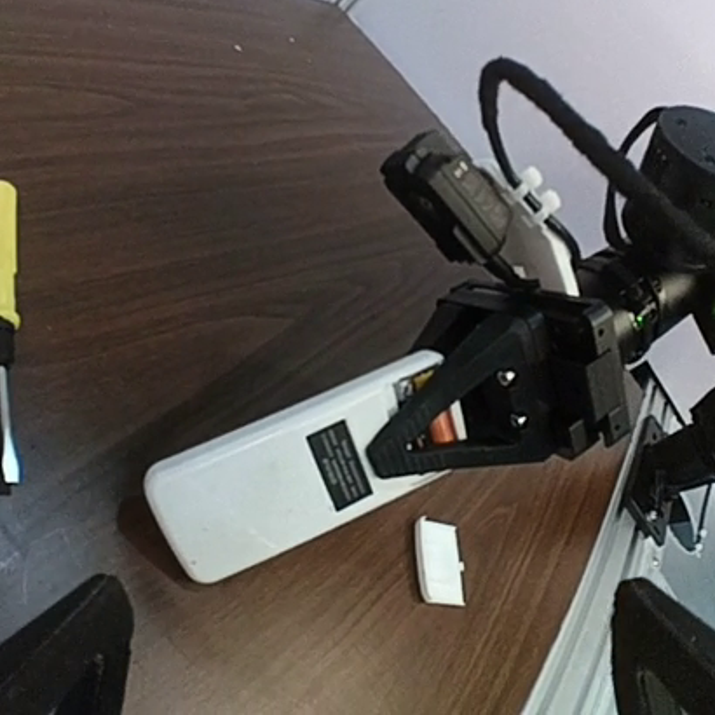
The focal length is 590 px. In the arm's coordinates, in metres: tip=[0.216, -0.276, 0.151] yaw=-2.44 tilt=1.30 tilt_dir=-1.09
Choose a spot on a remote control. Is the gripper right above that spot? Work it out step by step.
Remote control: at (262, 497)
Where the gripper would land: (123, 682)
Error right in the picture ≈ 0.026 m
Error up in the picture ≈ 0.072 m
Picture right, in the arm's axes = (cos(yaw), sin(yaw)) = (cos(-2.44), sin(-2.44)) = (-0.764, -0.645)
Picture up, in the arm's axes = (-sin(yaw), cos(yaw)) = (0.645, -0.764)
Move = error right × picture right + error up × picture up = 0.026 × (-0.764, -0.645) + 0.072 × (0.645, -0.764) = (0.027, -0.072) m
Target = tip + move = (0.216, -0.276) + (0.027, -0.072) = (0.243, -0.348) m
Distance to move = √(0.027² + (-0.072)²) = 0.077 m
Lined up (within 0.02 m)? 0.077 ≥ 0.02, so no
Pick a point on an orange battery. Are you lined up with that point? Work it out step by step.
Orange battery: at (442, 424)
Where the gripper would land: (123, 682)
Error right in the picture ≈ 0.086 m
Error up in the picture ≈ 0.112 m
Picture right, in the arm's axes = (cos(yaw), sin(yaw)) = (cos(-2.44), sin(-2.44)) = (-0.764, -0.645)
Picture up, in the arm's axes = (-sin(yaw), cos(yaw)) = (0.645, -0.764)
Move = error right × picture right + error up × picture up = 0.086 × (-0.764, -0.645) + 0.112 × (0.645, -0.764) = (0.007, -0.141) m
Target = tip + move = (0.216, -0.276) + (0.007, -0.141) = (0.223, -0.417) m
Distance to move = √(0.007² + (-0.141)²) = 0.141 m
Lined up (within 0.02 m)? 0.141 ≥ 0.02, so no
